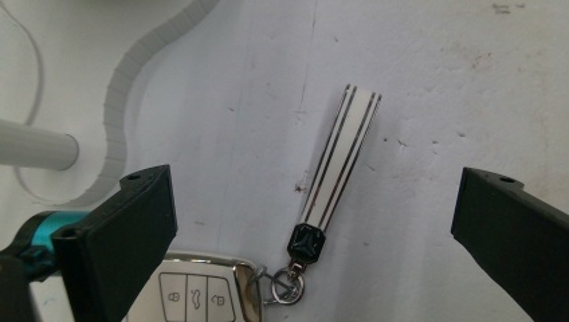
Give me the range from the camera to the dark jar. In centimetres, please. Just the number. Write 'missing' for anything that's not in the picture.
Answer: missing
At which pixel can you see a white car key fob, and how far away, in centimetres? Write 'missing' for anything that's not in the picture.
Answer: (201, 295), 14 centimetres
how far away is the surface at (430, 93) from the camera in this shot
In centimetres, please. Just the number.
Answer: 15
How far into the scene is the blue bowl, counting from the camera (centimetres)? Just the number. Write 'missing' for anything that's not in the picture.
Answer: missing
